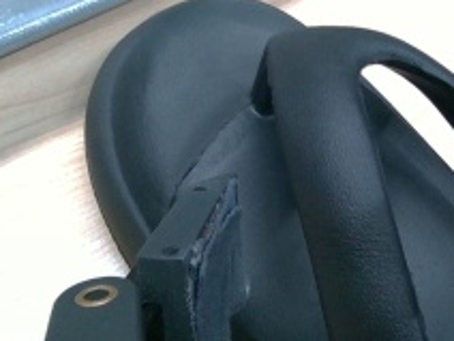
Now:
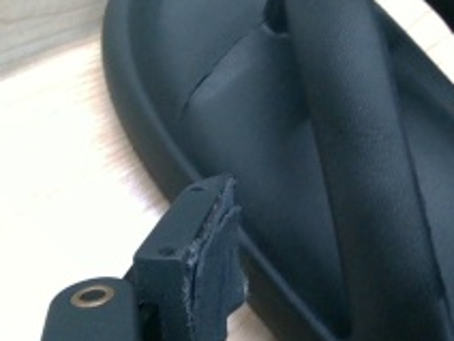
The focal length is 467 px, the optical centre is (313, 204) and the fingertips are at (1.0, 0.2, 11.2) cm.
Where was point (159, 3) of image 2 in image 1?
[144, 88]
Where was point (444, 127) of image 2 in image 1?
[436, 209]
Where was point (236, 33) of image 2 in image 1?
[223, 116]
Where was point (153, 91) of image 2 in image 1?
[136, 182]
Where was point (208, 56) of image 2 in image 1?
[196, 143]
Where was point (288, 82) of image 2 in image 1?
[276, 170]
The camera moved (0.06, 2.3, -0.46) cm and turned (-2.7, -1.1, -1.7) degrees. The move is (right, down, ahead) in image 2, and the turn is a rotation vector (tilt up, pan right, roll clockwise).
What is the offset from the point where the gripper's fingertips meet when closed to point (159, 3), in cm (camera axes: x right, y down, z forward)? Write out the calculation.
In image 1: (144, 88)
Lens distortion: small
With the camera's turn undone = (144, 88) rotated by (2.7, 1.1, 1.7) degrees = (156, 60)
Shift in y = 60 - 3 = 57 px
Pixels from centre = 60 - 204 = -144 px
Depth = (focal length · move down - pixels from centre · move ahead) / shift = (467 · 2.3 - (-144) · (-0.46)) / 57 = (1074.1 - 66.24) / 57 = 1007.86 / 57 = 17.7 cm
Right of the camera = (x - centre x) · depth / focal length = (159 - 313) · 17.7 / 467 = -5.8 cm
Down from the camera = (y - centre y) · depth / focal length = (3 - 204) · 17.7 / 467 = -7.6 cm
From the fingertips = (right, down, depth) - fingertips = (-5.8, -7.6, 17.7) - (1.0, 0.2, 11.2) = (-6.8, -7.8, 6.5) cm
Between the fingers? no
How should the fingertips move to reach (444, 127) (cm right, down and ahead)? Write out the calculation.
In image 1: (436, 209)
Lens distortion: small
With the camera's turn undone = (436, 209) rotated by (2.7, 1.1, 1.7) degrees = (446, 191)
Shift in y = 191 - 127 = 64 px
Pixels from centre = 191 - 204 = -13 px
Depth = (focal length · move down - pixels from centre · move ahead) / shift = (467 · 2.3 - (-13) · (-0.46)) / 64 = (1074.1 - 5.98) / 64 = 1068.12 / 64 = 16.7 cm
Right of the camera = (x - centre x) · depth / focal length = (444 - 313) · 16.7 / 467 = 4.7 cm
Down from the camera = (y - centre y) · depth / focal length = (127 - 204) · 16.7 / 467 = -2.8 cm
From the fingertips = (right, down, depth) - fingertips = (4.7, -2.8, 16.7) - (1.0, 0.2, 11.2) = (3.7, -3.0, 5.5) cm
Between the fingers? no
